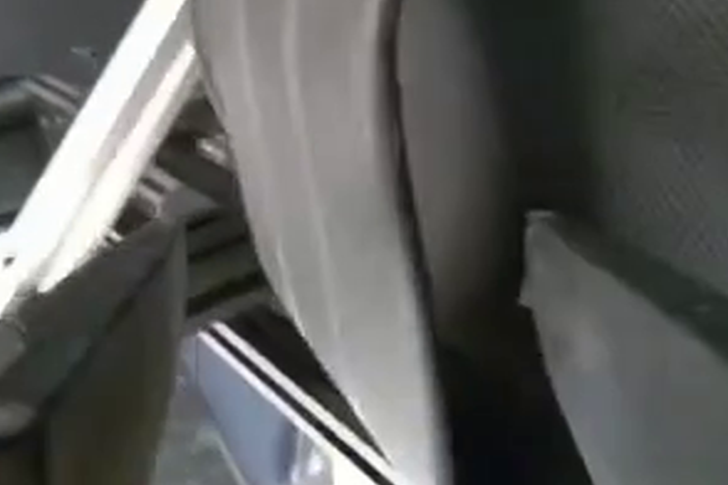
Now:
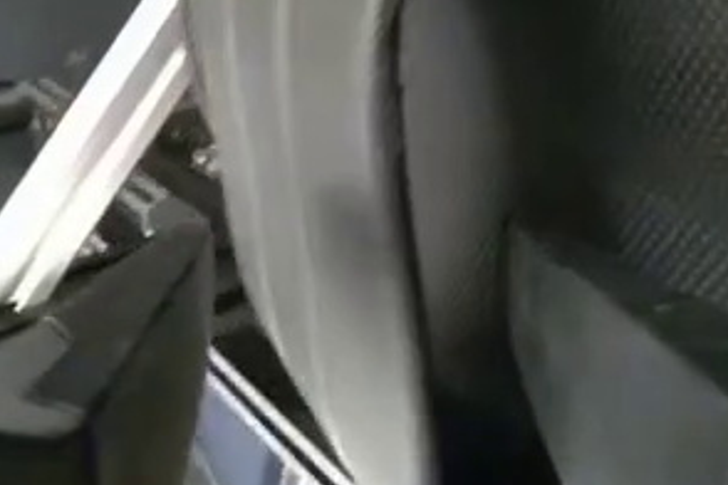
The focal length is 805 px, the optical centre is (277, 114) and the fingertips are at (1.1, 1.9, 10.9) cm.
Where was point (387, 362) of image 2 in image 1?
[398, 338]
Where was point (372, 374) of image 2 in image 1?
[384, 350]
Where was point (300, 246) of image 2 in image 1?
[317, 233]
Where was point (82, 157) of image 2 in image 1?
[101, 152]
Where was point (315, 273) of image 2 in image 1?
[331, 260]
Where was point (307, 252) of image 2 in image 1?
[323, 239]
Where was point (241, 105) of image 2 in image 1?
[256, 111]
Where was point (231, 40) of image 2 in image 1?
[243, 56]
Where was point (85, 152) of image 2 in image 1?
[103, 147]
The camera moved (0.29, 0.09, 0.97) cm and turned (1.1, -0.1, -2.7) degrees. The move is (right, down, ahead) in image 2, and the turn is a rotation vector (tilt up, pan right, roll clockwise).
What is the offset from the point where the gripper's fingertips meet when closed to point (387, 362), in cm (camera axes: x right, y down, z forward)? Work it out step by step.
Same point in image 1: (398, 338)
Lens distortion: small
With the camera's turn undone = (398, 338) rotated by (-1.1, 0.1, 2.7) degrees = (389, 360)
Shift in x = 389 - 387 = 2 px, too small to triangulate
Estimated depth ≈ 9.3 cm
Right of the camera = (x - centre x) * depth / focal length = (387 - 277) * 9.3 / 805 = 1.3 cm
Down from the camera = (y - centre y) * depth / focal length = (362 - 114) * 9.3 / 805 = 2.9 cm
Offset = (right, down, depth) - fingertips = (1.3, 2.9, 9.3) - (1.1, 1.9, 10.9) = (0.2, 1.0, -1.6) cm
Between the fingers? yes
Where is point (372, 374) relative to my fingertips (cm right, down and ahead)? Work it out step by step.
Same point in image 1: (384, 350)
Lens distortion: small
With the camera's turn undone = (384, 350) rotated by (-1.1, 0.1, 2.7) degrees = (374, 372)
Shift in x = 374 - 372 = 2 px, too small to triangulate
Estimated depth ≈ 9.7 cm
Right of the camera = (x - centre x) * depth / focal length = (372 - 277) * 9.7 / 805 = 1.1 cm
Down from the camera = (y - centre y) * depth / focal length = (374 - 114) * 9.7 / 805 = 3.1 cm
Offset = (right, down, depth) - fingertips = (1.1, 3.1, 9.7) - (1.1, 1.9, 10.9) = (0.0, 1.2, -1.2) cm
Between the fingers? yes
